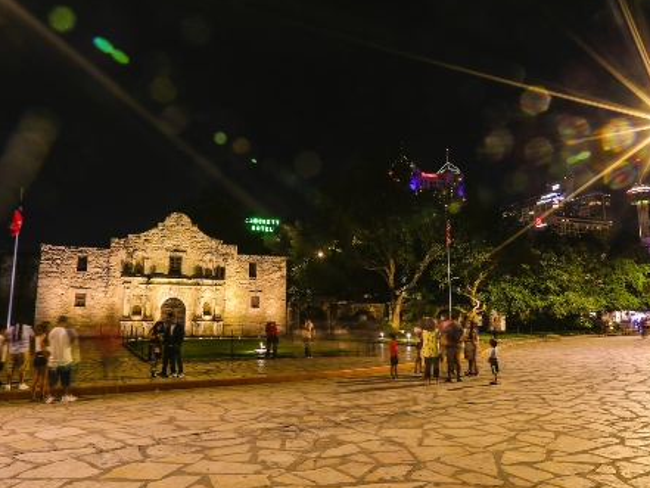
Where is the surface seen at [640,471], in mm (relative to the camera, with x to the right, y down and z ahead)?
(3119, 2243, 5186)

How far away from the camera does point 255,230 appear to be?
263 ft

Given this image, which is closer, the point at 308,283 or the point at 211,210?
the point at 308,283

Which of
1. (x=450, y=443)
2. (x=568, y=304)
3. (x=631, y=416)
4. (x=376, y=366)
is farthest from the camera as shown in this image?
(x=568, y=304)

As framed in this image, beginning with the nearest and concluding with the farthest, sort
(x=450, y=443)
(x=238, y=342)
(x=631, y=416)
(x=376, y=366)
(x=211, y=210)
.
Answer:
(x=450, y=443), (x=631, y=416), (x=376, y=366), (x=238, y=342), (x=211, y=210)

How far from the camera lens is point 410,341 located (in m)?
27.4

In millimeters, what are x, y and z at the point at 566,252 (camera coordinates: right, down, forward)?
(20359, 751, 44527)

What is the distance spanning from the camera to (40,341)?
11.1 m

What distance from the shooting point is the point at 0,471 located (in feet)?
19.2

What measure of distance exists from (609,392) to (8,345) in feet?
40.5

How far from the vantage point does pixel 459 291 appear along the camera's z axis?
42377 mm

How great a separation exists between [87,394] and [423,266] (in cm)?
2976

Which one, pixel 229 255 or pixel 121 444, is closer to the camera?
pixel 121 444

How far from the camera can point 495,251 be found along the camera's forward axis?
134ft

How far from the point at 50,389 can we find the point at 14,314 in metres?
37.3

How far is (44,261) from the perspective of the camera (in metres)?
40.3

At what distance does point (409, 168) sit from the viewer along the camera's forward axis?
38.6 m

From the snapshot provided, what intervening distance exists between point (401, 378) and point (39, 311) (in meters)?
34.1

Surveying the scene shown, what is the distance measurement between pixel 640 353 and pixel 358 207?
2095 centimetres

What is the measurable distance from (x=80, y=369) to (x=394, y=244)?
2534 centimetres

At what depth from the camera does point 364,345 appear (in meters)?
25.7

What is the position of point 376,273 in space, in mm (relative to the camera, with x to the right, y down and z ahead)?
(4808, 2674, 49701)

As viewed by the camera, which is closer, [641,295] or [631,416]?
[631,416]
